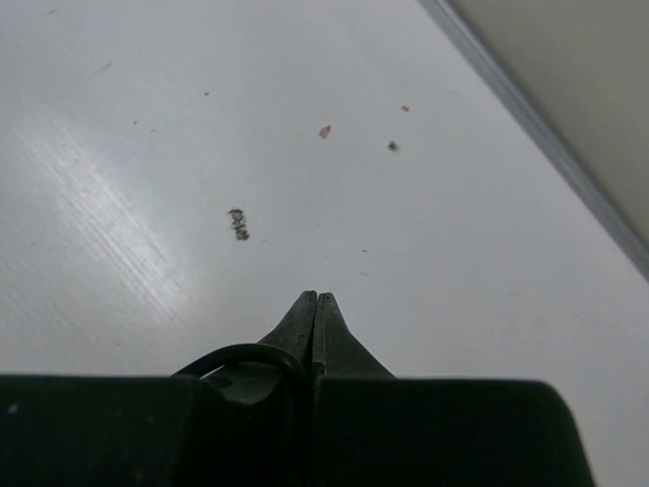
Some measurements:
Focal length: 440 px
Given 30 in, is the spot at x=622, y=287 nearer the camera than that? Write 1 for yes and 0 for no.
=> 1
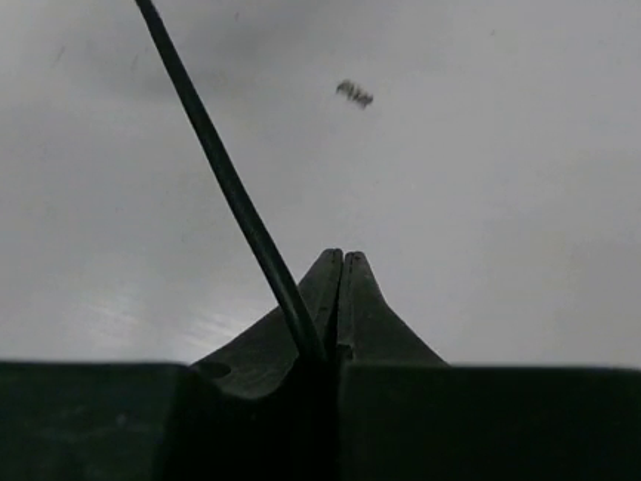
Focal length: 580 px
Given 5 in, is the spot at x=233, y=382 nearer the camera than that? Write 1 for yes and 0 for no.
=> 1
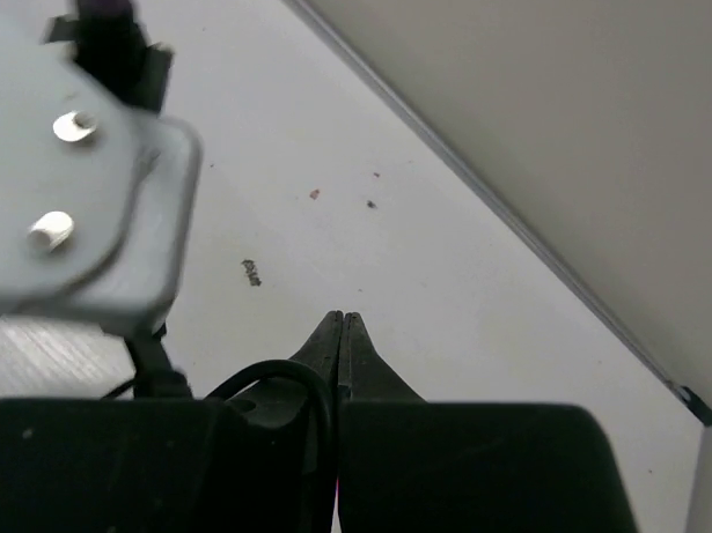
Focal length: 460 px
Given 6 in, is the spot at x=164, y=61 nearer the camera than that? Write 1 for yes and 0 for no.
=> 1
